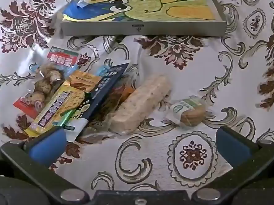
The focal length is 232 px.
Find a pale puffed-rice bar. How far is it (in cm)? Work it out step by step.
Location: (141, 103)
Edges: (129, 95), (149, 114)
Span in the image = sqrt((149 - 129)^2 + (114 - 95)^2) = 28 px
Real span ≈ 4.1 cm
Distance = focal length * real span / span in the image = 232 * 4.1 / 28 = 34.0 cm
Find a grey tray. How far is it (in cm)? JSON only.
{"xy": [145, 29], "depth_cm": 46.4}
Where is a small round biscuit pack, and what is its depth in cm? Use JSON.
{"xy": [189, 111], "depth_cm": 30.9}
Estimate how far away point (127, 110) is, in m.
0.32
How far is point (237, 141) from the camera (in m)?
0.10
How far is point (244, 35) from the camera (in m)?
0.45
